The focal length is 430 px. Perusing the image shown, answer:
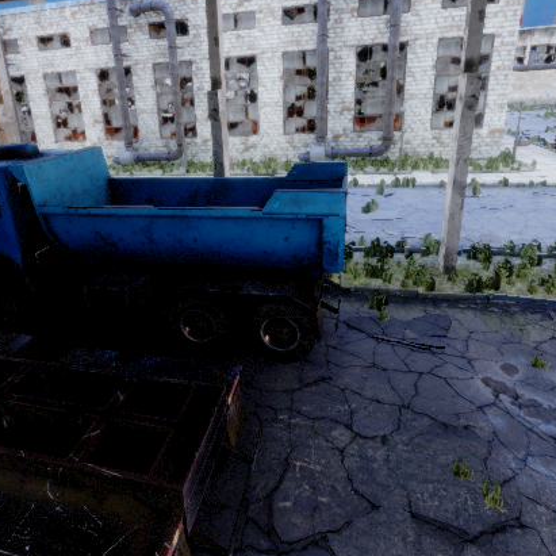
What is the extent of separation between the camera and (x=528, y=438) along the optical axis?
6803 mm

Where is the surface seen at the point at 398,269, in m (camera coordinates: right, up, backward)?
(3.15, 0.29, -12.26)

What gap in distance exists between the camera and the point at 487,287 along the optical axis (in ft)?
36.5

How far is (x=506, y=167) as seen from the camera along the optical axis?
2474 cm

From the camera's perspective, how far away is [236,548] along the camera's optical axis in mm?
5115

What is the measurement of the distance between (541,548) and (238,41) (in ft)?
93.5

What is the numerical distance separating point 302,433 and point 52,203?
20.6 feet

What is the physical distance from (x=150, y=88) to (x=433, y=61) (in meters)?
18.2

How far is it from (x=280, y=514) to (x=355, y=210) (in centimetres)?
1388

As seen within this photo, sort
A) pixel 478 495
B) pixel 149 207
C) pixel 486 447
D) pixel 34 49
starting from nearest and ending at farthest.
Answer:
pixel 478 495
pixel 486 447
pixel 149 207
pixel 34 49

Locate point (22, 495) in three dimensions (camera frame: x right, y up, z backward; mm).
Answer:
(-2375, -1999, -3894)

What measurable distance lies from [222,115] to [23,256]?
6.12 m

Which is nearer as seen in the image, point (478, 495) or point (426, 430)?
point (478, 495)

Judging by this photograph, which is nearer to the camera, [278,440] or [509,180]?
[278,440]

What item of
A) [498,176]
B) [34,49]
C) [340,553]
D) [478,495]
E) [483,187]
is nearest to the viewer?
[340,553]

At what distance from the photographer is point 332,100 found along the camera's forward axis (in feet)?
90.0

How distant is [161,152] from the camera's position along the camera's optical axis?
99.6ft

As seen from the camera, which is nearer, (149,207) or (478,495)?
(478,495)

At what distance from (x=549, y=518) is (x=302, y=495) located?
2790 millimetres

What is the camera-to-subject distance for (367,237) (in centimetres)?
1474

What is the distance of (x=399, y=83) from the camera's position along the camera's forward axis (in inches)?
1686

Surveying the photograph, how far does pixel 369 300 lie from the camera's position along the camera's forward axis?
10.1 m

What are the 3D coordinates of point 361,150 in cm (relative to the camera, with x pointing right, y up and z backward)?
(505, 804, -2732)
